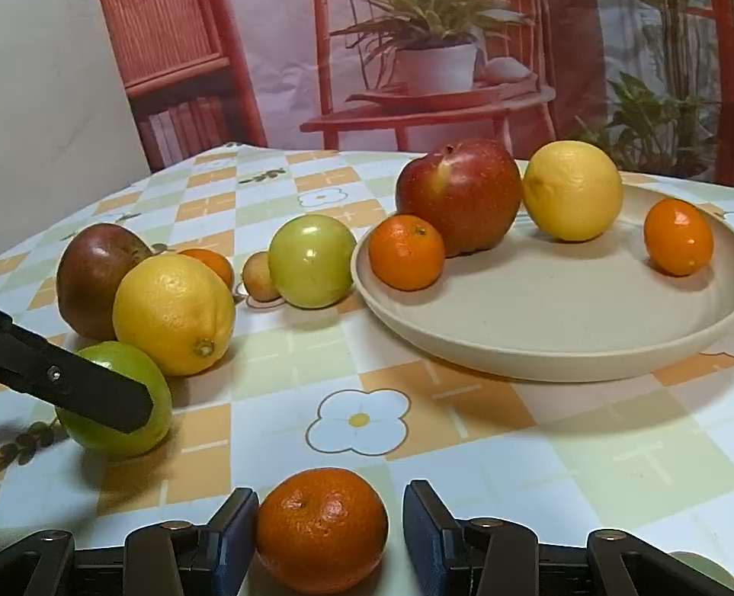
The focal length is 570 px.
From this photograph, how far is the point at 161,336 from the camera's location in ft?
0.734

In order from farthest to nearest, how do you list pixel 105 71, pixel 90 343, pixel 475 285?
pixel 105 71 → pixel 90 343 → pixel 475 285

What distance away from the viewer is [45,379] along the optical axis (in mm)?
159

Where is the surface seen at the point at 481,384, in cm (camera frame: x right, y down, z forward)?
(4.4, 3.3, 21.5)

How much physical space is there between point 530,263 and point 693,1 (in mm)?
1003

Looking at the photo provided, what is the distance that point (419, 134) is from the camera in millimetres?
968

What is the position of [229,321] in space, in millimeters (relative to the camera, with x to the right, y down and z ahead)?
(-59, 10, 241)

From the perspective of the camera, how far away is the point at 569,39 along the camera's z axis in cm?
91.2

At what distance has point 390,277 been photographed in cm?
26.9

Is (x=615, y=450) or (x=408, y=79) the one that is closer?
(x=615, y=450)

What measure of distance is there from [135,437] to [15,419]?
105mm

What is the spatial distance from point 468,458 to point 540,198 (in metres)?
0.159

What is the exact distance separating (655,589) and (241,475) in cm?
15.2

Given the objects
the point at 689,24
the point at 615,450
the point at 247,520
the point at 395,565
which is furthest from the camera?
the point at 689,24

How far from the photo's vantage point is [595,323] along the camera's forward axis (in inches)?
9.19

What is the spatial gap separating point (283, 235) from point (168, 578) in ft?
0.727

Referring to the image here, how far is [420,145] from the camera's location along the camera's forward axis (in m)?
0.977

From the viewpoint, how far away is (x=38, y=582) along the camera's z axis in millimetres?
63

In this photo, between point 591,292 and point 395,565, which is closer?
point 395,565

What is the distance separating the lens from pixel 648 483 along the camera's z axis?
0.157m

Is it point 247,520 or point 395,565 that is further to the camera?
point 395,565

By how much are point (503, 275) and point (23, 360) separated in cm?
21.9

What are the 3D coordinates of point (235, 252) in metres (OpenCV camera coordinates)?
(-0.089, -0.032, 0.381)
